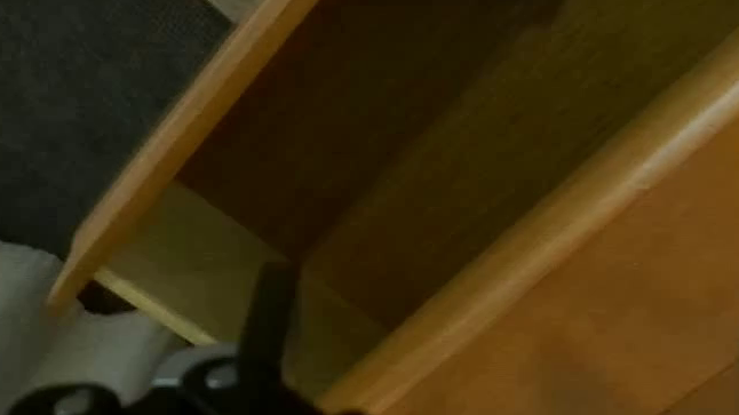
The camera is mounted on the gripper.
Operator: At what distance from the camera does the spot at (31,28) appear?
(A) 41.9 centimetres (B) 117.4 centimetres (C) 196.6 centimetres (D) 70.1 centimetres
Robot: (B)
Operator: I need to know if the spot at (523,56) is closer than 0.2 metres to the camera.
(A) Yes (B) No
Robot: (B)
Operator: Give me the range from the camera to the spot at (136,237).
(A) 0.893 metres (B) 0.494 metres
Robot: (B)
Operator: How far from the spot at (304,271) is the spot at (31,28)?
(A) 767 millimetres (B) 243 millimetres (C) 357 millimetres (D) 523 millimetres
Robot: (A)
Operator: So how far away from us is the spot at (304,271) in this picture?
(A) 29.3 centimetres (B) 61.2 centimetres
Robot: (B)
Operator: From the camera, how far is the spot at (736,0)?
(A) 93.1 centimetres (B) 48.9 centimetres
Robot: (B)
